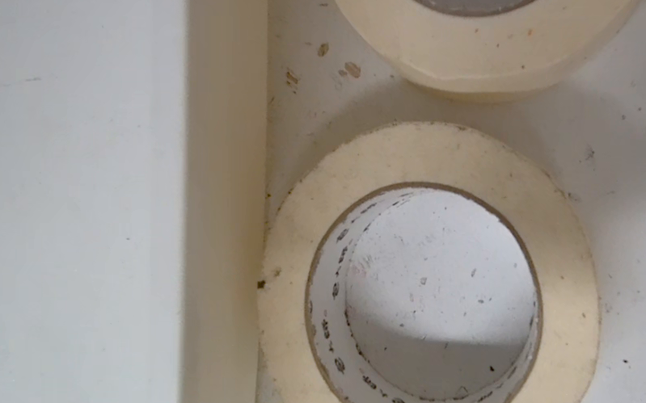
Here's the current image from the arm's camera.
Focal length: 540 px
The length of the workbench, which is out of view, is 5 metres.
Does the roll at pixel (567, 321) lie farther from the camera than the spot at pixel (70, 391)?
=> No.
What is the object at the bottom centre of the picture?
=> It is a roll of cream-coloured tape that appears to be masking tape.
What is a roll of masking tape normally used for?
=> Covering edges when painting
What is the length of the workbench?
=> 5 metres
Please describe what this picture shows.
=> The picture shows two cream-coloured rolls of tape, one of them only partly in view, lying on a marked whitish surface beside a pale raised edge on the left.
